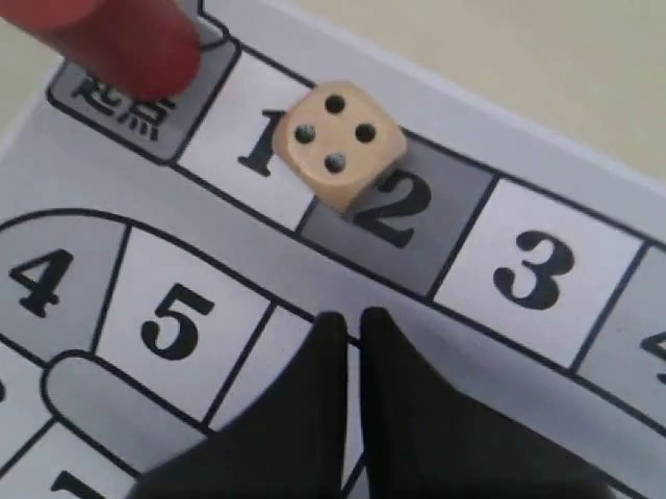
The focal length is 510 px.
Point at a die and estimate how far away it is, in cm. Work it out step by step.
Pixel: (343, 146)
Edges: (299, 99), (376, 180)
Apparent span = √((376 − 299)² + (180 − 99)²) = 112 px
Actual span ≈ 3.1 cm
Distance = focal length × actual span / apparent span = 510 × 3.1 / 112 = 14.1 cm
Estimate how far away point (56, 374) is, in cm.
16.4
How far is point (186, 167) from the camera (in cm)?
16.8
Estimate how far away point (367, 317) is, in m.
0.11
